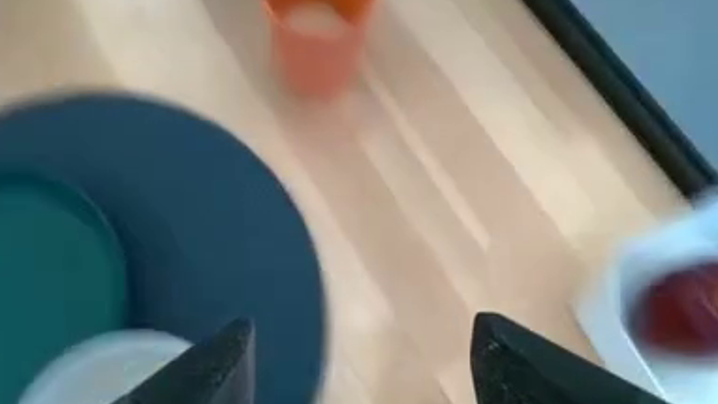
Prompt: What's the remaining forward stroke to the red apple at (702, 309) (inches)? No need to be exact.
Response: 9 inches.

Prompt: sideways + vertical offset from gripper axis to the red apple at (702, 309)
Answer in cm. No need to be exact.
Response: 23 centimeters to the right, 11 centimeters down.

